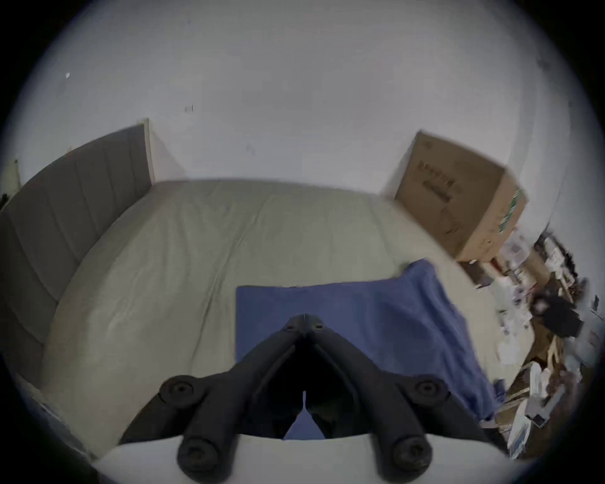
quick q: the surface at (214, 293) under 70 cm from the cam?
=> yes
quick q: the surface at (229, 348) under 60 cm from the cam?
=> yes
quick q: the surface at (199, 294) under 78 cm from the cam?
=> yes
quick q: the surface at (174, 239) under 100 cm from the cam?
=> yes
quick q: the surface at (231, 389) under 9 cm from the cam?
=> yes
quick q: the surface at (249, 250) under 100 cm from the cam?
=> yes
